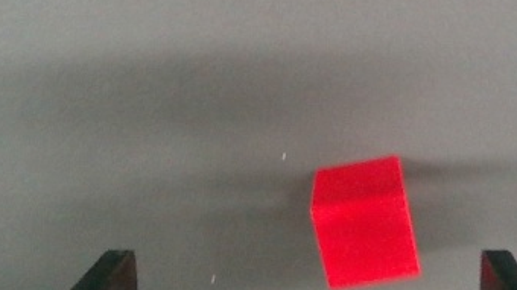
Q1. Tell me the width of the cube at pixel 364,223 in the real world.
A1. 3.4 cm

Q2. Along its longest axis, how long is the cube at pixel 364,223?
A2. 4.9 cm

